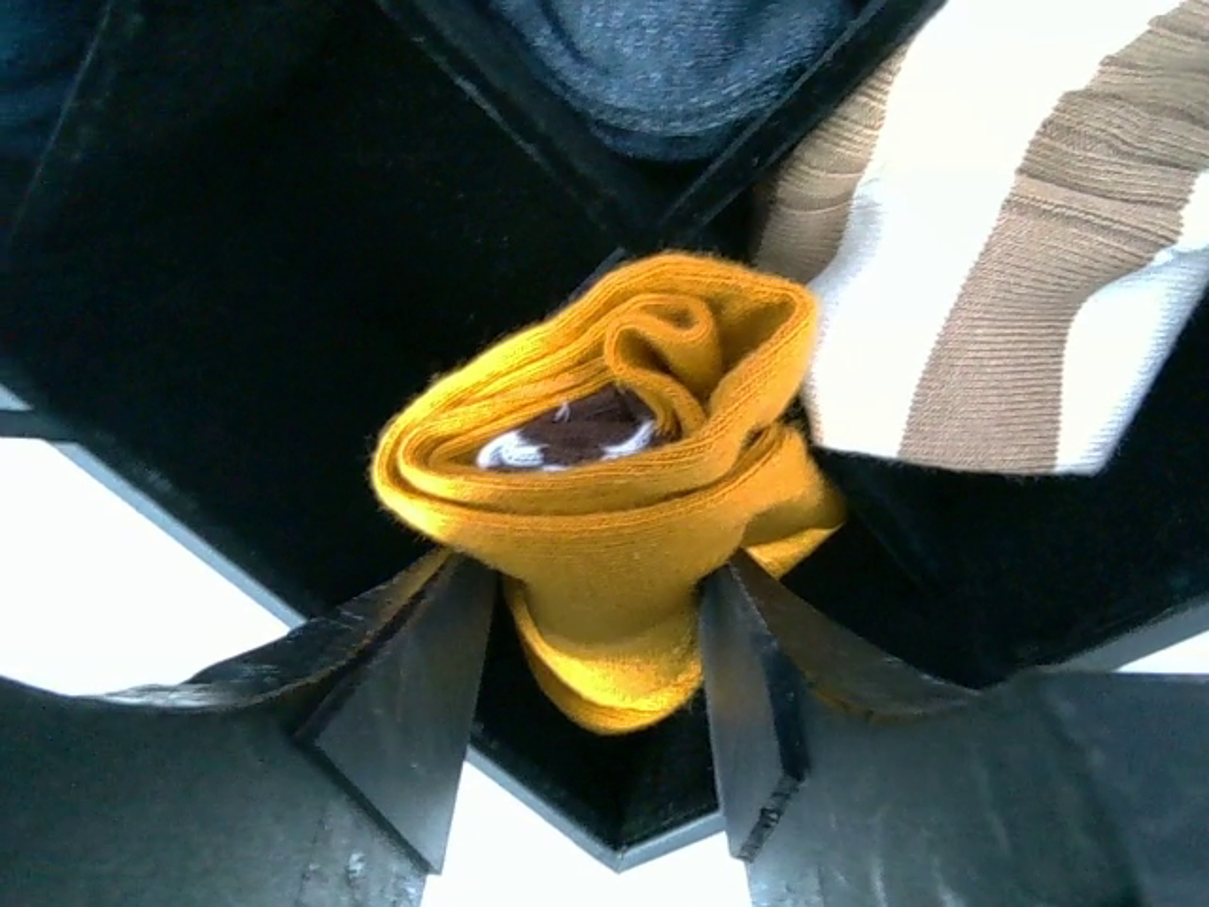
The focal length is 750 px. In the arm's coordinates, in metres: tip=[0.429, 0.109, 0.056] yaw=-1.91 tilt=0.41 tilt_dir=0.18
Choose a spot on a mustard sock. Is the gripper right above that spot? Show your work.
Mustard sock: at (601, 547)
Going straight down, the gripper lands at: (593, 541)
Offset right in the picture ≈ 0.011 m
Offset up in the picture ≈ 0.027 m
Picture right, in the arm's axes = (cos(yaw), sin(yaw)) = (cos(-1.91), sin(-1.91)) = (-0.333, -0.943)
Picture up, in the arm's axes = (-sin(yaw), cos(yaw)) = (0.943, -0.333)
Move = offset right · picture right + offset up · picture up = 0.011 · (-0.333, -0.943) + 0.027 · (0.943, -0.333) = (0.022, -0.019) m
Goal = tip + move = (0.429, 0.109) + (0.022, -0.019) = (0.451, 0.090) m
Distance to move = √(0.022² + (-0.019)²) = 0.029 m
Lined up (within 0.02 m)? 0.029 ≥ 0.02, so no
